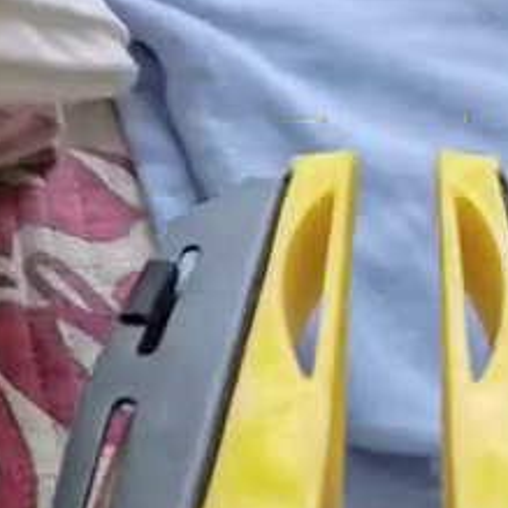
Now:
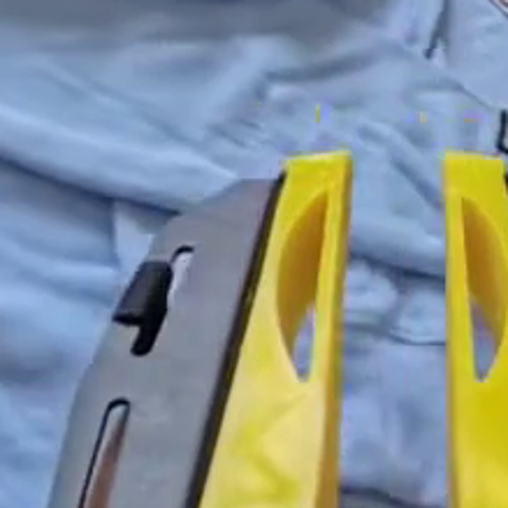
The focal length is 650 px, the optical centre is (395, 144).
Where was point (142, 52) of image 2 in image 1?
[499, 47]
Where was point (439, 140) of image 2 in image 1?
out of view
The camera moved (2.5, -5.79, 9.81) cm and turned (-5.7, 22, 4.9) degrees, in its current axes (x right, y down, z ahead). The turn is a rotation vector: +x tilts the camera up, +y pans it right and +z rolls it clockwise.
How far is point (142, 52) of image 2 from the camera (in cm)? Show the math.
Same point in image 1: (499, 47)
Lens distortion: too large to triangulate
Depth ≈ 30.5 cm
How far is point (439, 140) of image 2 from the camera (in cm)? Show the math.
Same point in image 1: out of view, so can't triangulate
Depth ≈ 37.5 cm
